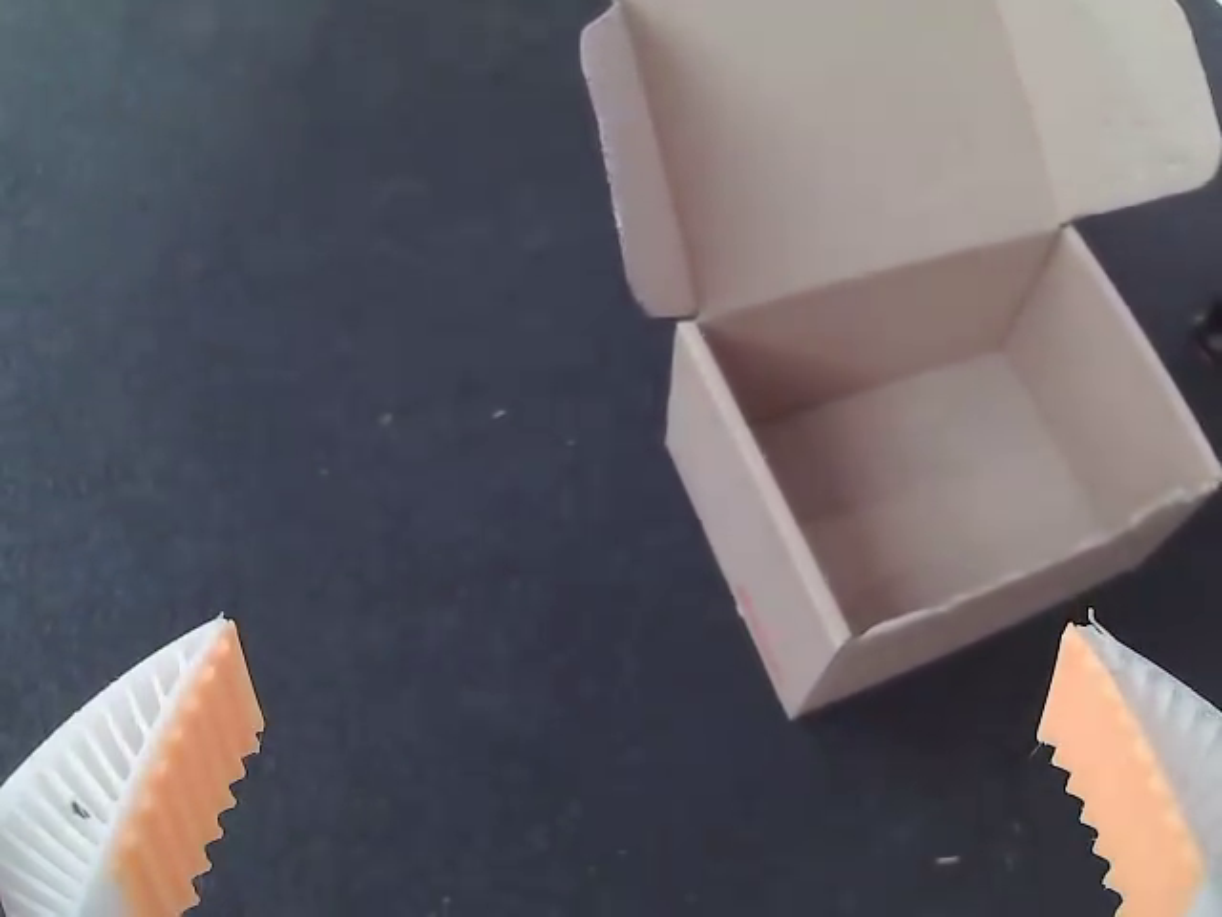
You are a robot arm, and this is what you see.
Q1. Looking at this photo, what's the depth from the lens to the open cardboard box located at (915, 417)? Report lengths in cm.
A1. 45.1

